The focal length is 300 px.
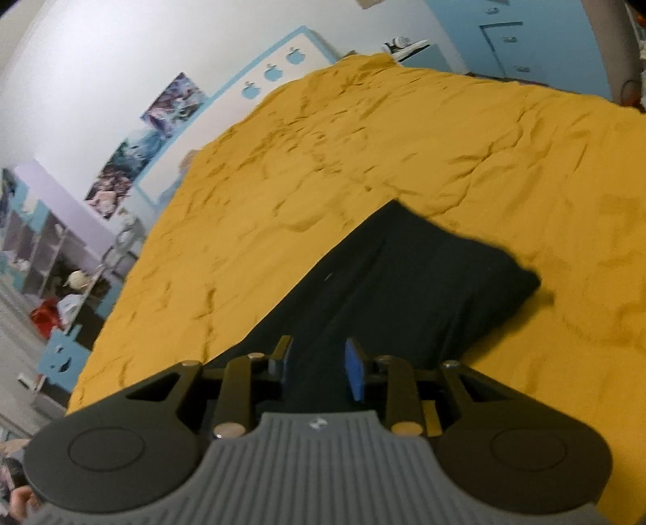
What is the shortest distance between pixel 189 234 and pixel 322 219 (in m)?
0.783

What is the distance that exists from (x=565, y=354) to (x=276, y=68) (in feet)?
5.929

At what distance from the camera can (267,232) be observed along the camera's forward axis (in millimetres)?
484

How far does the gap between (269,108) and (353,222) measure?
1.150 m

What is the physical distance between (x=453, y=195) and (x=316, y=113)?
0.896 meters

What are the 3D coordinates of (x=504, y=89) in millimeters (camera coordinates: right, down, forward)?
(259, -255, 308)

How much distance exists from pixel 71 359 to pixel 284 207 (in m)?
1.956

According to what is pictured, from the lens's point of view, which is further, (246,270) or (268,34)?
(268,34)

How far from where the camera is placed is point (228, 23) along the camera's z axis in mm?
1257

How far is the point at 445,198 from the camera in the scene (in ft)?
0.835

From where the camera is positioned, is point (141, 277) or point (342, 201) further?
point (141, 277)

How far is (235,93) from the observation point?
1490 millimetres

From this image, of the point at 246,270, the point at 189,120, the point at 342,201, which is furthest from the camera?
the point at 189,120

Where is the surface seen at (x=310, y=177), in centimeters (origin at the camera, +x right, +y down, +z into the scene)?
(-1.5, -16.8, 52.1)

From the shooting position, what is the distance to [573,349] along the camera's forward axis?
11.4 cm

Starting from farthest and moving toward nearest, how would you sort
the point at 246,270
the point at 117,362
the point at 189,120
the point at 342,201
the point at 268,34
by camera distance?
the point at 189,120
the point at 268,34
the point at 117,362
the point at 246,270
the point at 342,201

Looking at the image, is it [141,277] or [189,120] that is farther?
[189,120]

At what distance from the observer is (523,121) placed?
0.234 meters

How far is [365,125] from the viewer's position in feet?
1.867

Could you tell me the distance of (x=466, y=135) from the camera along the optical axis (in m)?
0.294

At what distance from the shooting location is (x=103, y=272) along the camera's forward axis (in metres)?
1.660

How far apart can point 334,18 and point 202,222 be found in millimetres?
1428

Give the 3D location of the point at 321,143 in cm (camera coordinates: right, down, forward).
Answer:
(0.5, -30.2, 67.2)
